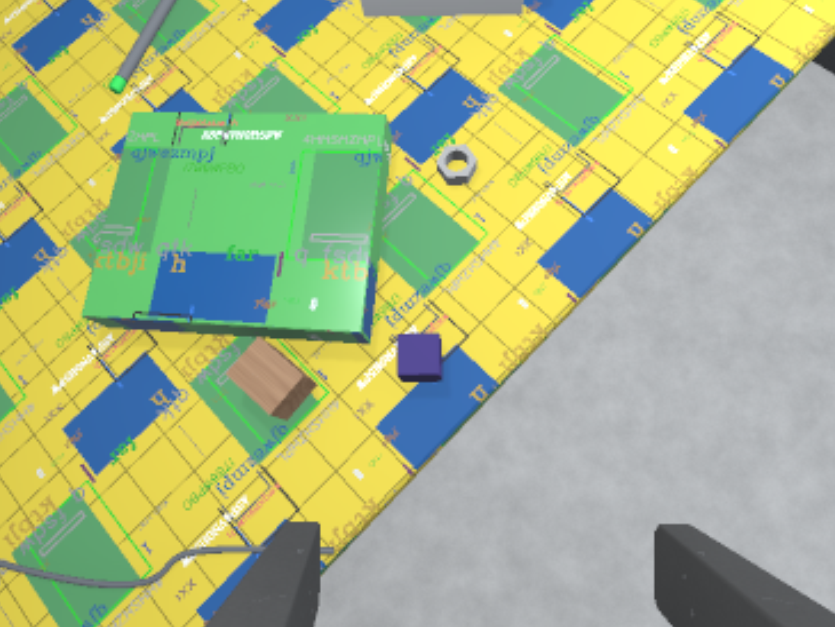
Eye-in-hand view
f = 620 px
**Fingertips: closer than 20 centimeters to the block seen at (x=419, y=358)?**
no

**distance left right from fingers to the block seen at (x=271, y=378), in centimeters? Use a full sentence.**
The sideways correction needed to align the end effector with the block seen at (x=271, y=378) is 9.5 centimeters to the left.

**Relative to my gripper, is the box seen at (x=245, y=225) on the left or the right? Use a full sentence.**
Relative to the gripper, the box seen at (x=245, y=225) is on the left.

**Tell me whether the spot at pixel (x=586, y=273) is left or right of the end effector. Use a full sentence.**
The side of the gripper that the spot at pixel (x=586, y=273) is on is the right.

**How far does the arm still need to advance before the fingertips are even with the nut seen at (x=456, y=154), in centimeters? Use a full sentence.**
Looking down the gripper's axis, the fingertips are behind the nut seen at (x=456, y=154) by 33.4 centimeters.

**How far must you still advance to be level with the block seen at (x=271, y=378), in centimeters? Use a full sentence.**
In the gripper's forward direction, the gap from the tips to the block seen at (x=271, y=378) measures 27.4 centimeters.

